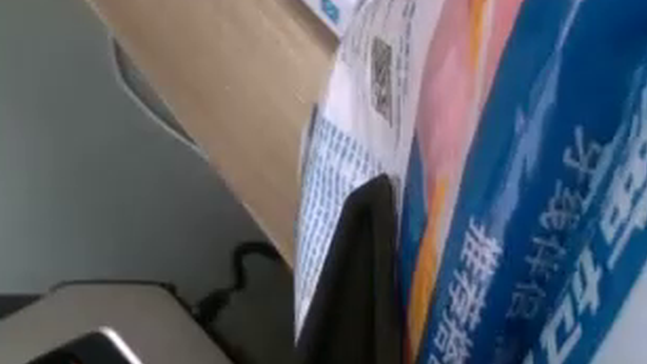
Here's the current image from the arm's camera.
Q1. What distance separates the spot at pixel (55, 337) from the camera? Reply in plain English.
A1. Maybe 36.2 inches.

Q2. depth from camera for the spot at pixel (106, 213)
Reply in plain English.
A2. Somewhere near 46.8 inches.

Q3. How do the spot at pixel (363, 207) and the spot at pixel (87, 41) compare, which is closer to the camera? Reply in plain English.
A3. Pretty sure it's the spot at pixel (363, 207).

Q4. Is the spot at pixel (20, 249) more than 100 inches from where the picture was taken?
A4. No.

